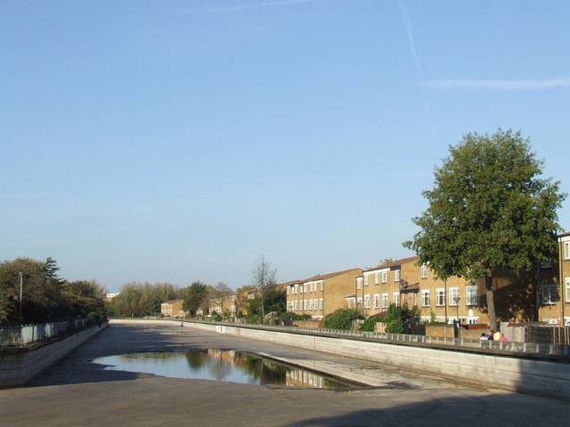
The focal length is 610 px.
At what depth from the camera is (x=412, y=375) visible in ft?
104

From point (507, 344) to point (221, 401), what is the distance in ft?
59.6

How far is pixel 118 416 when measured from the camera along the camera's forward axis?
61.4ft

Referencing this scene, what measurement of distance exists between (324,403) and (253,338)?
5821 centimetres

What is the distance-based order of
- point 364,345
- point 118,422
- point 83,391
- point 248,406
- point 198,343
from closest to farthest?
point 118,422
point 248,406
point 83,391
point 364,345
point 198,343

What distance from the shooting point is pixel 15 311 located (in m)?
43.6

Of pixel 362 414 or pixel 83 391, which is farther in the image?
pixel 83 391

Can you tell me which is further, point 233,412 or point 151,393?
point 151,393

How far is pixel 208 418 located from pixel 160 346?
48.6m

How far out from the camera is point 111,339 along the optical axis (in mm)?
79125

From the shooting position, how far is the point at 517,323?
177 ft

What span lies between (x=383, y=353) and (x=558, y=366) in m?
17.6

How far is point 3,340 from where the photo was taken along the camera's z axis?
89.1ft

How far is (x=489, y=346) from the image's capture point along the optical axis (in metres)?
33.7

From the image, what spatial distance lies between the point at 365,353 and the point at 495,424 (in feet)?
82.9

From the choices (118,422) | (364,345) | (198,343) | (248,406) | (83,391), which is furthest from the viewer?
(198,343)

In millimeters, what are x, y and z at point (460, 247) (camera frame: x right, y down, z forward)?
(14065, 2756, 49156)

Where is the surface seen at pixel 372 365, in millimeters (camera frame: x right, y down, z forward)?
(5513, 9543, 38438)

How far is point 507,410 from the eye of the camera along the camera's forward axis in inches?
789

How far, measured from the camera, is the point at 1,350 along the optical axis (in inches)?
1008

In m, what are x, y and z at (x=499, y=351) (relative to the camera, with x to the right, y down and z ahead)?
(9.63, 6.23, 27.50)

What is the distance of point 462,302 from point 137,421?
45761 mm

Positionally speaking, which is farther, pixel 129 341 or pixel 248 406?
pixel 129 341
